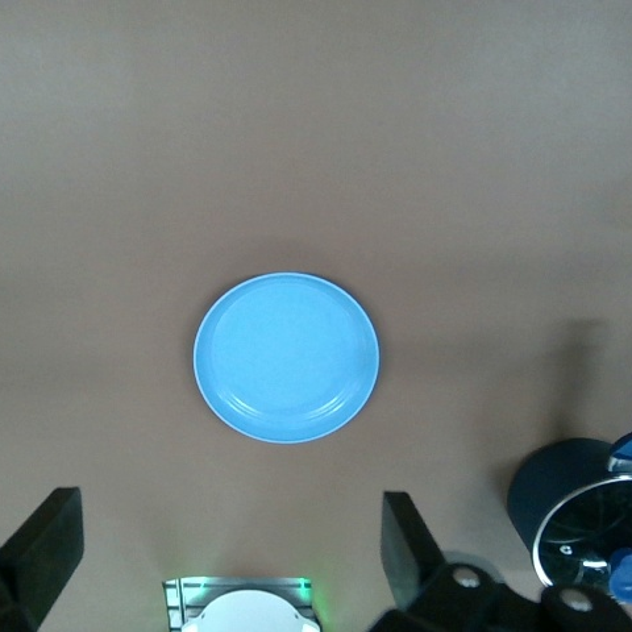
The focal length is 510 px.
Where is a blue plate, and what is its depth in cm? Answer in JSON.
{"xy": [286, 348], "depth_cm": 55.7}
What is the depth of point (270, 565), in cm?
65.5
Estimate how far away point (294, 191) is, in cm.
51.2
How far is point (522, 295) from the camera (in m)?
0.54
